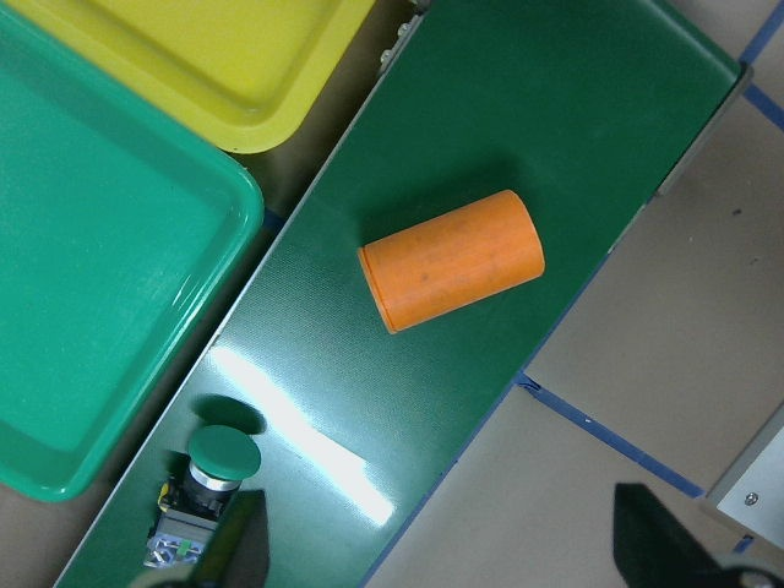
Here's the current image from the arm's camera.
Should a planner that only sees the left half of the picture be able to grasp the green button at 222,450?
yes
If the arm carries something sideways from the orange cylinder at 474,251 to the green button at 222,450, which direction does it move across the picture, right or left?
left
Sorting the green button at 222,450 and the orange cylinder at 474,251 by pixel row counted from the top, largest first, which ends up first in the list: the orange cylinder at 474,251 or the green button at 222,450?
the green button
